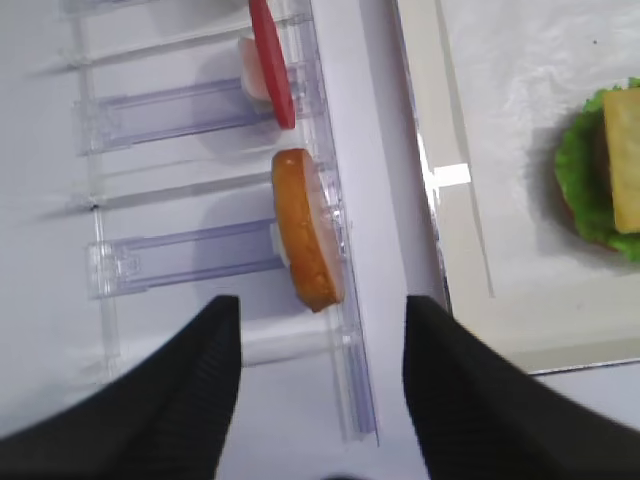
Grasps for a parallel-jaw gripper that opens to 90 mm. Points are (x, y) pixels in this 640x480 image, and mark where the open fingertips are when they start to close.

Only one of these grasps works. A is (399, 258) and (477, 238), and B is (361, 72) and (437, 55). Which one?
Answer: A

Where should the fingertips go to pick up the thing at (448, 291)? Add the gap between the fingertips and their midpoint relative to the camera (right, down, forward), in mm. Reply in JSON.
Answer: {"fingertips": [[403, 168], [444, 160]], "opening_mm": 28, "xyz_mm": [70, -36, 333]}

